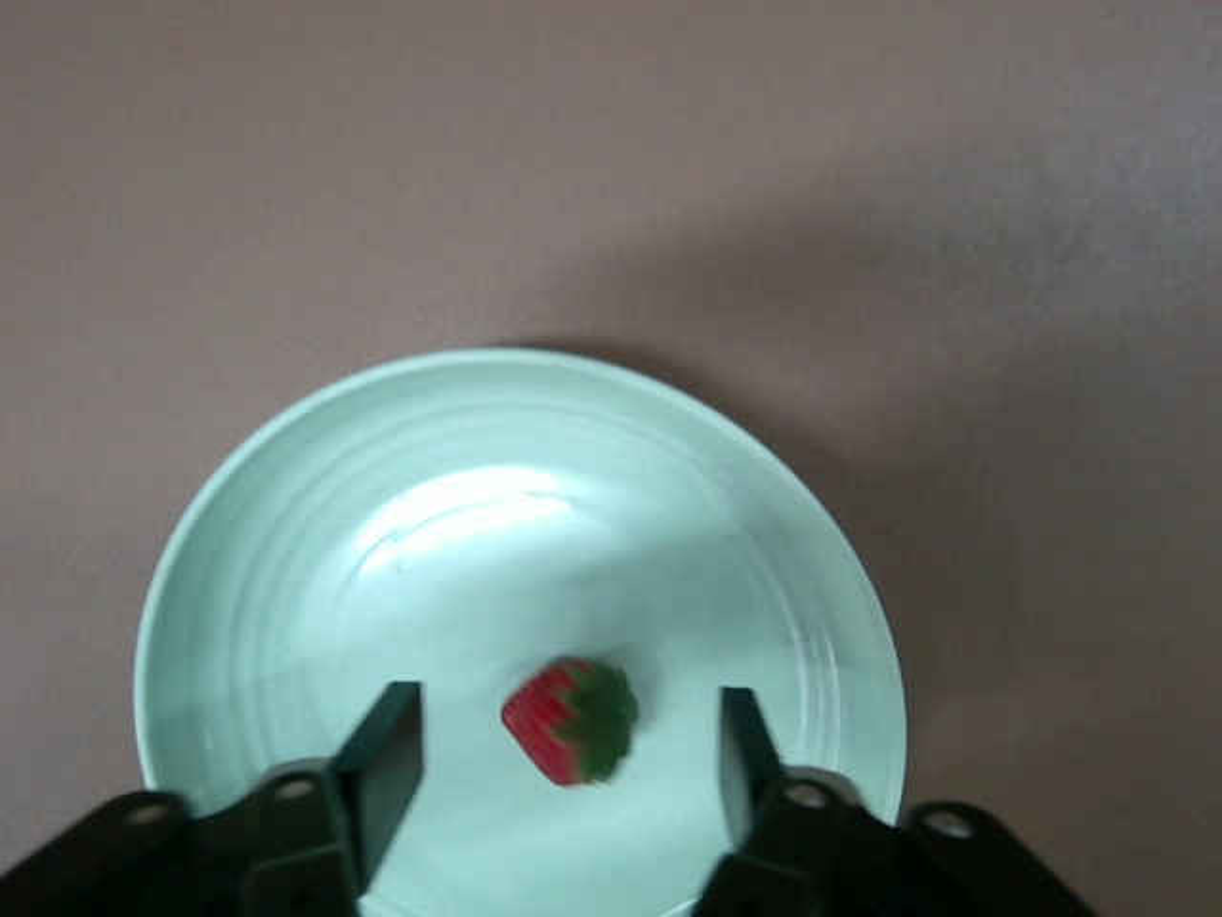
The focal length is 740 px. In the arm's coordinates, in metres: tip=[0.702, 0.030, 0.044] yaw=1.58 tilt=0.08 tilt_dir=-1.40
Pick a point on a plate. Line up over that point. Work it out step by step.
Plate: pixel (287, 554)
Spot straight below the gripper: (580, 714)
Error right in the picture ≈ -0.083 m
Error up in the picture ≈ 0.035 m
Picture right, in the arm's axes = (cos(yaw), sin(yaw)) = (cos(1.58), sin(1.58)) = (-0.009, 1.000)
Picture up, in the arm's axes = (-sin(yaw), cos(yaw)) = (-1.000, -0.009)
Move = error right × picture right + error up × picture up = -0.083 × (-0.009, 1.000) + 0.035 × (-1.000, -0.009) = (-0.034, -0.083) m
Target = tip + move = (0.702, 0.030) + (-0.034, -0.083) = (0.668, -0.053) m
Length of the move = √((-0.034)² + (-0.083)²) = 0.090 m
Lined up to begin with (within 0.02 m)? 0.090 ≥ 0.02, so no
